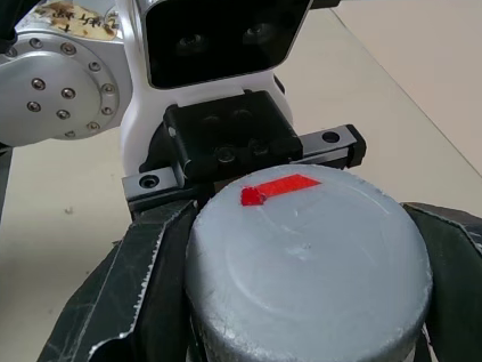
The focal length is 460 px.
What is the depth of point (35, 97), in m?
0.20
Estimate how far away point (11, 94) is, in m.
0.20
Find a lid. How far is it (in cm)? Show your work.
Position in the image: (304, 276)
Edge pixels: (187, 259), (421, 326)
Span in the image = √((421 - 187)² + (326 - 259)²) = 243 px
True span ≈ 4.4 cm
Distance = focal length · true span / span in the image = 460 · 4.4 / 243 = 8.3 cm
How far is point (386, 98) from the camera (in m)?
0.48
